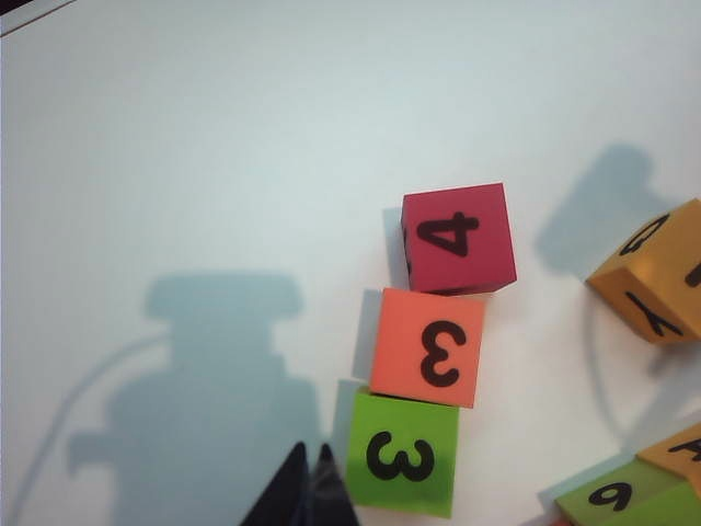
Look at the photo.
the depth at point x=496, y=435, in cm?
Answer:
27.8
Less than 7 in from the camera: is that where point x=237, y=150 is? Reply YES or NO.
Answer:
NO
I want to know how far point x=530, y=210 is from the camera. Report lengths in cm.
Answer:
29.9
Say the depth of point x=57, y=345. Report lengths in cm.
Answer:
30.1
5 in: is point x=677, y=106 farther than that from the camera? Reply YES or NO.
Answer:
YES
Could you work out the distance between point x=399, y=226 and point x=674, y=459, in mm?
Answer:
186
